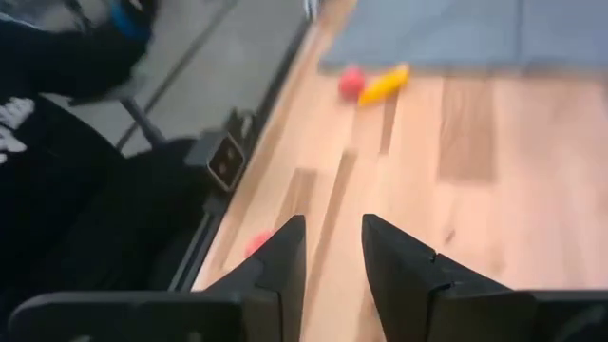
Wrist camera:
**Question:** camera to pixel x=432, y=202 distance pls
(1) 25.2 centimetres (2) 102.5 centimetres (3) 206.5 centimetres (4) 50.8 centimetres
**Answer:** 1

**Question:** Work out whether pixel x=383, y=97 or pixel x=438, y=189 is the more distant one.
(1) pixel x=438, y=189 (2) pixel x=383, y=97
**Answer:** 2

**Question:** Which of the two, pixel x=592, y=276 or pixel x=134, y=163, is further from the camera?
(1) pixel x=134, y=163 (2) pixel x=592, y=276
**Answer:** 1

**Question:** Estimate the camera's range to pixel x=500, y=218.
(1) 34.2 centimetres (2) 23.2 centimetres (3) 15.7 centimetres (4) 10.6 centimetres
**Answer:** 2

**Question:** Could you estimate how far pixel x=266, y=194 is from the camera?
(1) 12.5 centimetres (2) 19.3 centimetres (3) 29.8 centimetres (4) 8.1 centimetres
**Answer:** 3

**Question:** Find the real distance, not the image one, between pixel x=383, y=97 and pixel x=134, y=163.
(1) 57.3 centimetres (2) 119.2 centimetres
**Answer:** 1

